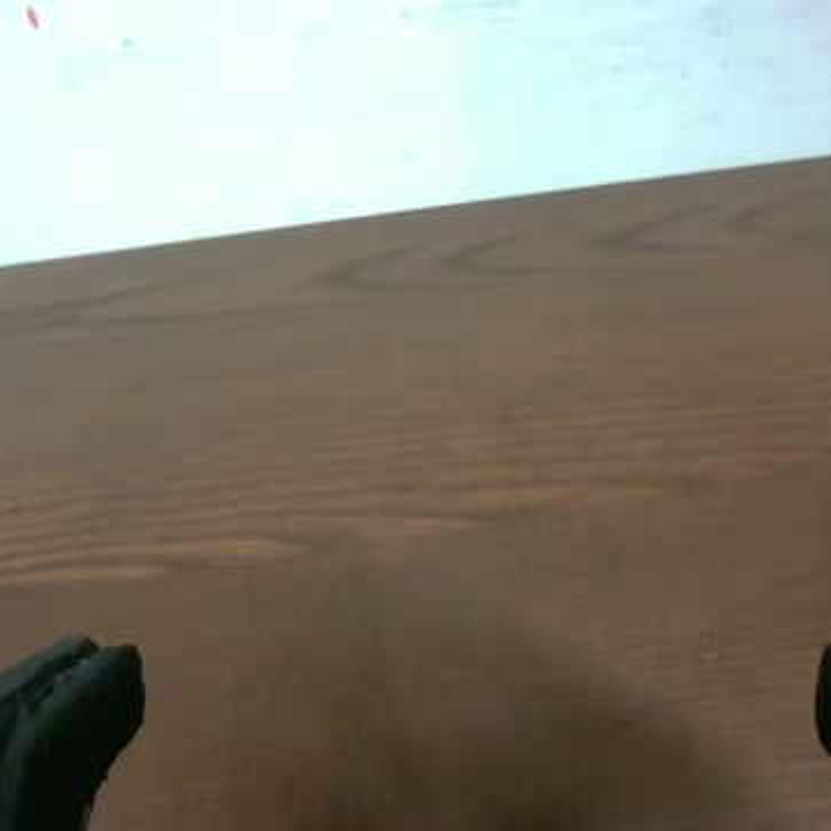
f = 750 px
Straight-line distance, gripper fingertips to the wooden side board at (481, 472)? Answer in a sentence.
From the end effector fingertips to the wooden side board at (481, 472) it is 264 mm.
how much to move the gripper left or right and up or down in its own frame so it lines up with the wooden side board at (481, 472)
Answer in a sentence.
The alignment correction needed for the wooden side board at (481, 472) in the end effector's frame is 1 mm to the left and 109 mm down.
